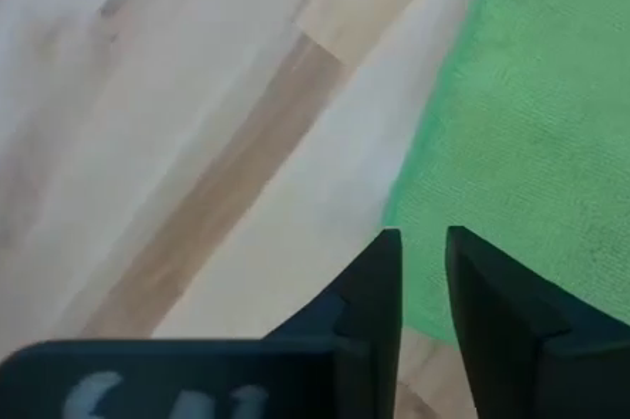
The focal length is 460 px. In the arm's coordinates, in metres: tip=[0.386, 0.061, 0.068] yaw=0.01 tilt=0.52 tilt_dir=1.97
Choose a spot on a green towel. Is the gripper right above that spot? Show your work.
Green towel: pixel (622, 147)
Spot straight below the gripper: (445, 239)
Offset right in the image: about 0.065 m
Offset up in the image: about 0.033 m
Image right, in the arm's axes = (cos(yaw), sin(yaw)) = (cos(0.01), sin(0.01)) = (1.000, 0.010)
Image up, in the arm's axes = (-sin(yaw), cos(yaw)) = (-0.010, 1.000)
Move = offset right * image right + offset up * image up = 0.065 * (1.000, 0.010) + 0.033 * (-0.010, 1.000) = (0.065, 0.034) m
Target = tip + move = (0.386, 0.061) + (0.065, 0.034) = (0.451, 0.095) m
Length of the move = sqrt(0.065^2 + 0.034^2) = 0.073 m
Lined up (within 0.02 m)? 0.073 >= 0.02, so no
